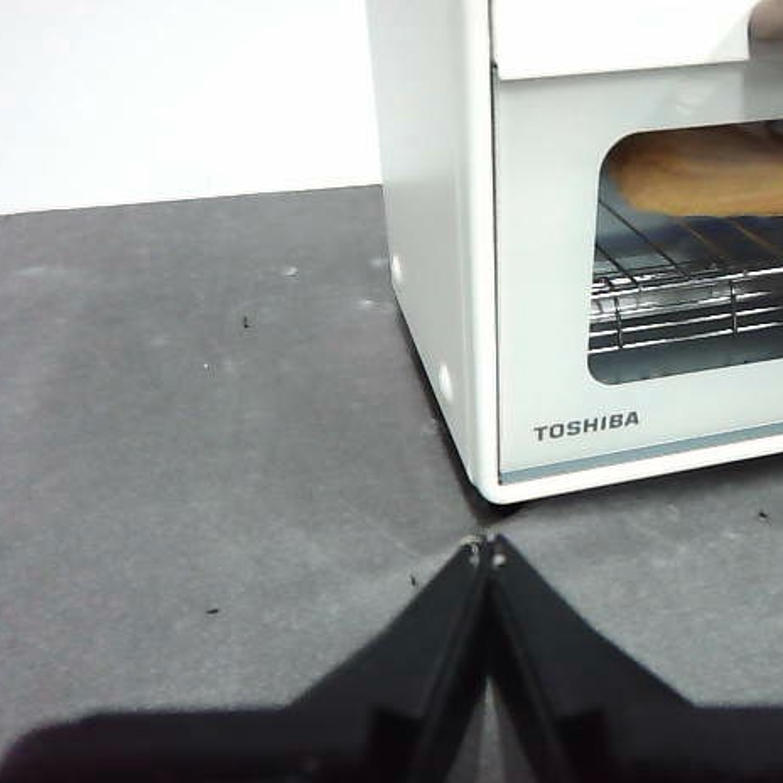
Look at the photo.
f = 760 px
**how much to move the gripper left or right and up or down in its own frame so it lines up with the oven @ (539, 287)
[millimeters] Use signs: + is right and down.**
16, -21

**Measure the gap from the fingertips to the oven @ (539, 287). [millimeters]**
137

